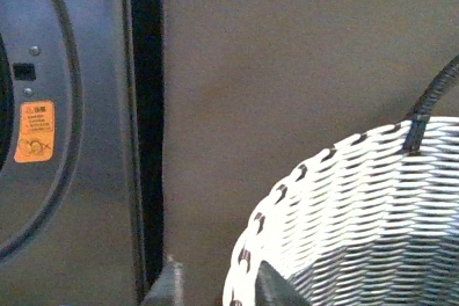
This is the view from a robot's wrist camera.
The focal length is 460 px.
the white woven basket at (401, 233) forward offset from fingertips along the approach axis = 275 millimeters
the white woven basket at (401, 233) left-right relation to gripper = right
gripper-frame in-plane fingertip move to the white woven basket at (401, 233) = right by 213 millimeters, then down by 204 millimeters
